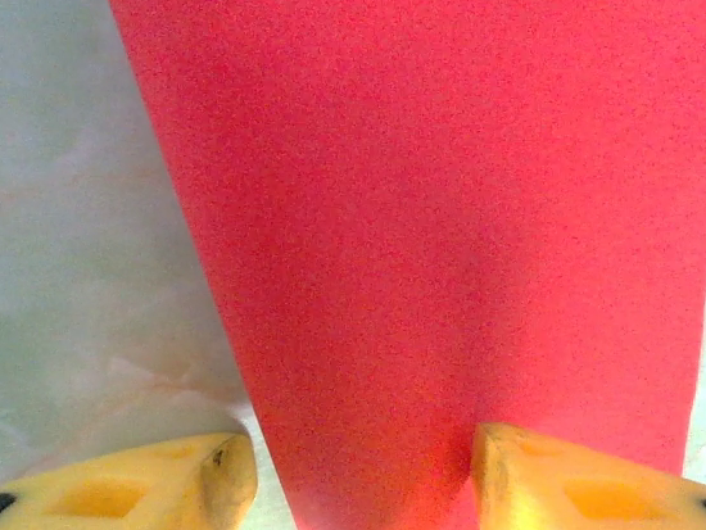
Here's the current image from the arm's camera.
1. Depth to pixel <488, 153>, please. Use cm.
roughly 7.7 centimeters
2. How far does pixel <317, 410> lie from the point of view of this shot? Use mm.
roughly 86 millimeters
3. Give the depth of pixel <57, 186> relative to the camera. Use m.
roughly 0.065 meters
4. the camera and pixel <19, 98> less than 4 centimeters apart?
no
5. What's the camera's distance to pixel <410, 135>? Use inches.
roughly 2.8 inches
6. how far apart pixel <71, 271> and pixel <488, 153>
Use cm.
roughly 6.3 centimeters
